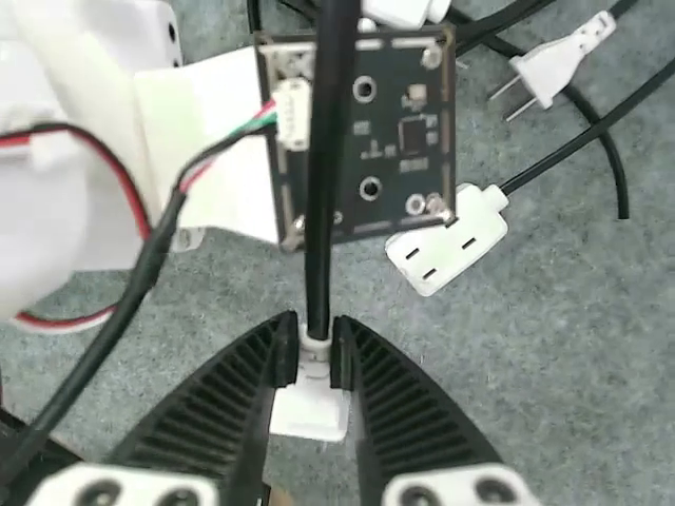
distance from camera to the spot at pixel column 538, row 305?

About 0.239 m

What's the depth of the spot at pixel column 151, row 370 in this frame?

About 0.245 m

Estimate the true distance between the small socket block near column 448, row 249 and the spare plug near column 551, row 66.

About 0.085 m

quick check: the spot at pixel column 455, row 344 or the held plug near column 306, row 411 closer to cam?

The held plug near column 306, row 411

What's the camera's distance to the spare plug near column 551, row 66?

About 0.194 m

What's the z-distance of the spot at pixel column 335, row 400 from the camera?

About 0.130 m

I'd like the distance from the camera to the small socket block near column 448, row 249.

About 0.209 m

